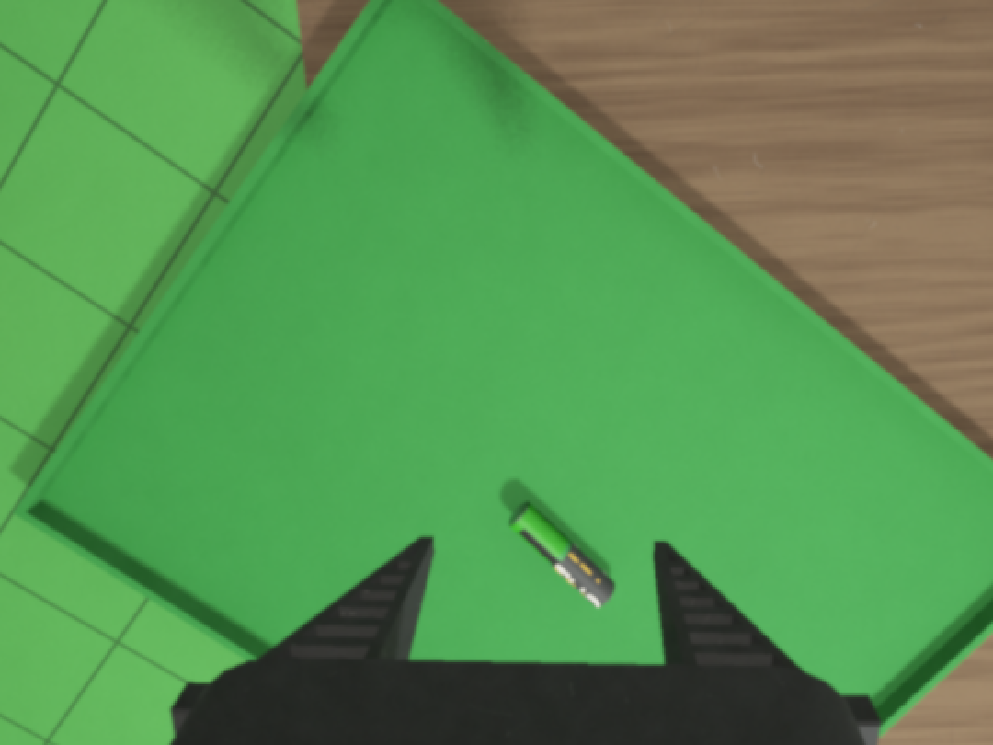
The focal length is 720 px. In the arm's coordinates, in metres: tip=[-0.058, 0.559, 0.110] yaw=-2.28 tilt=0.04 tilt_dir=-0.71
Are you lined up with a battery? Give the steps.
Battery: at (561, 554)
Where the gripper would land: (555, 402)
Offset right in the picture ≈ 0.003 m
Offset up in the picture ≈ -0.051 m
Picture right, in the arm's axes = (cos(yaw), sin(yaw)) = (cos(-2.28), sin(-2.28)) = (-0.651, -0.759)
Picture up, in the arm's axes = (-sin(yaw), cos(yaw)) = (0.759, -0.651)
Move = offset right * picture right + offset up * picture up = 0.003 * (-0.651, -0.759) + (-0.051) * (0.759, -0.651) = (-0.041, 0.031) m
Target = tip + move = (-0.058, 0.559) + (-0.041, 0.031) = (-0.099, 0.590) m
Length of the move = sqrt((-0.041)^2 + 0.031^2) = 0.051 m
Lined up (within 0.02 m)? 0.051 >= 0.02, so no
